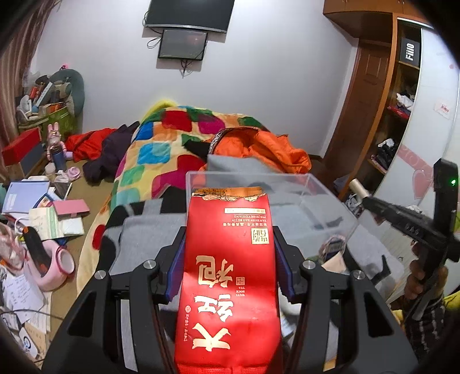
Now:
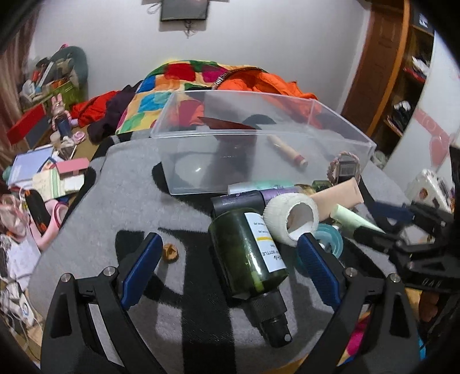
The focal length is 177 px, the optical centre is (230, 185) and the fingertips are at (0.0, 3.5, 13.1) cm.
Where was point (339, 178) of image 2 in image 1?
[328, 253]
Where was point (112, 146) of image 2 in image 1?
[127, 217]
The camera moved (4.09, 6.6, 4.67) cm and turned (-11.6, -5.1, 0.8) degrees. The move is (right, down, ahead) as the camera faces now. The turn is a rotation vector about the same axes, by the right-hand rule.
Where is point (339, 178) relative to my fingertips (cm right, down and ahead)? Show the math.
In image 1: (328, 253)
Lens distortion: too large to triangulate
Depth by eye ≈ 18.6 cm
Right of the camera ≈ 13.4 cm
Down from the camera ≈ -0.9 cm
From the fingertips = (right, down, depth) - fingertips = (13.4, -0.9, 18.6) - (0.0, 3.5, 13.1) = (13.4, -4.4, 5.5) cm
Would closing now pinch that exact spot? no
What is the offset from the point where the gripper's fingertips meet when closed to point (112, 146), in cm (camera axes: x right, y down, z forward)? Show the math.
In image 1: (127, 217)
Lens distortion: too large to triangulate
Depth by eye ≈ 23.8 cm
Right of the camera ≈ -19.3 cm
Down from the camera ≈ -6.5 cm
From the fingertips = (right, down, depth) - fingertips = (-19.3, -6.5, 23.8) - (0.0, 3.5, 13.1) = (-19.3, -10.0, 10.7) cm
Would closing now pinch that exact spot? no
